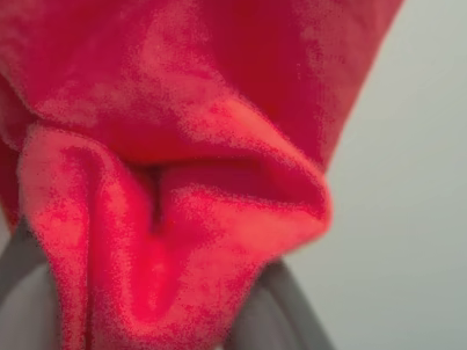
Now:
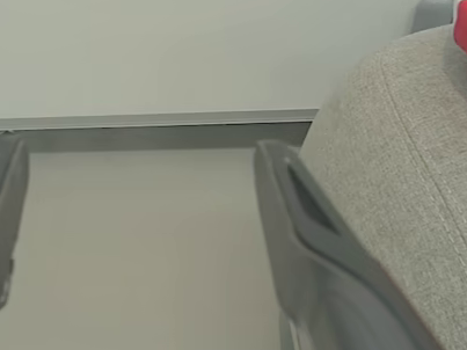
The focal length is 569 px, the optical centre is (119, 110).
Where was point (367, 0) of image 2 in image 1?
[444, 334]
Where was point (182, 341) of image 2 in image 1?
out of view
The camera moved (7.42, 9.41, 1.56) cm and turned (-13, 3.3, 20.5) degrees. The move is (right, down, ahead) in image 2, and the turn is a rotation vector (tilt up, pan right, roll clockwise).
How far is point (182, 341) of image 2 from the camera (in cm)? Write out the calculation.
In image 1: out of view, so can't triangulate
Estimated depth ≈ 57.4 cm
